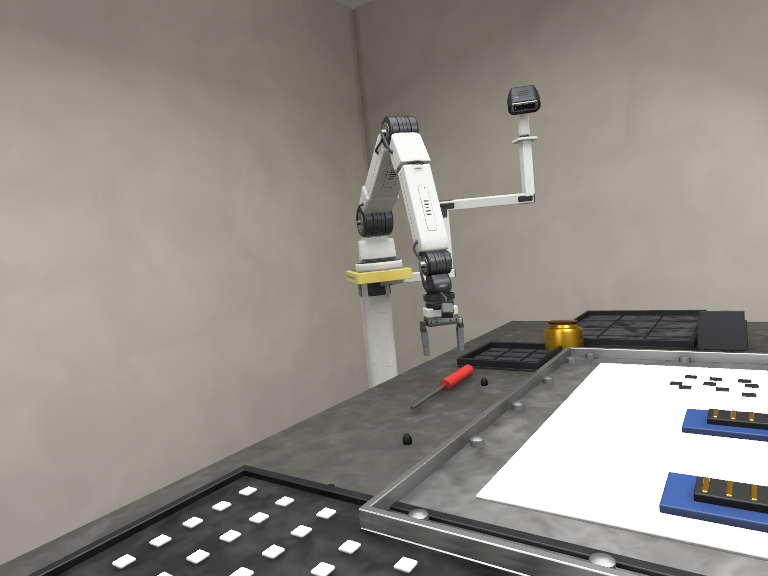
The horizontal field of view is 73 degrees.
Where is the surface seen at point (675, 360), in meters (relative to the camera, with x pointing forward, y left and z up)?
(1.128, -0.629, -0.156)

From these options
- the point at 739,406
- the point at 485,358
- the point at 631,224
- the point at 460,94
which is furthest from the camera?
the point at 460,94

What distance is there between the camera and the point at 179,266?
2407mm

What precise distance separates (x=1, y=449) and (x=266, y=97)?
6.726 ft

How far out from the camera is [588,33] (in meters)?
2.751

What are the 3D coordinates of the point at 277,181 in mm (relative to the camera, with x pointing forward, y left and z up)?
(2932, 597, 597)

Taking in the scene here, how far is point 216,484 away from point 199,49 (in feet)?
7.882

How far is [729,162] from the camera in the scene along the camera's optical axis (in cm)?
247.6

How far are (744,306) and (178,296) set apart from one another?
8.786ft

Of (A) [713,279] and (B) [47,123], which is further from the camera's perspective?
(A) [713,279]

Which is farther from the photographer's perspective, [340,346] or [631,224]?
[340,346]

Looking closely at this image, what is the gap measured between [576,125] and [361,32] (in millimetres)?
1625

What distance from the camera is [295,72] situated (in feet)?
10.102

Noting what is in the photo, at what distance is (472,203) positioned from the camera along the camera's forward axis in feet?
5.169

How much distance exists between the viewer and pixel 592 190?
2834 millimetres

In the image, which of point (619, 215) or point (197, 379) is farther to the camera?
point (619, 215)

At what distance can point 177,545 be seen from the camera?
59.0cm

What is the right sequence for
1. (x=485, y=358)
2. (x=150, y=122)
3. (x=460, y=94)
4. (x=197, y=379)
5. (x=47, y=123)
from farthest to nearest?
(x=460, y=94)
(x=197, y=379)
(x=150, y=122)
(x=47, y=123)
(x=485, y=358)

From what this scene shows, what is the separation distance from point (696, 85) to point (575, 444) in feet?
8.098

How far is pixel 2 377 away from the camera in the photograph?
1824mm

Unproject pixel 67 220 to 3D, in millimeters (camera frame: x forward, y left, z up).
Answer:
(2016, 1221, 260)

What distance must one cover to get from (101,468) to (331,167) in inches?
82.20

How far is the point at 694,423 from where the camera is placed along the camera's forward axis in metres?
0.748
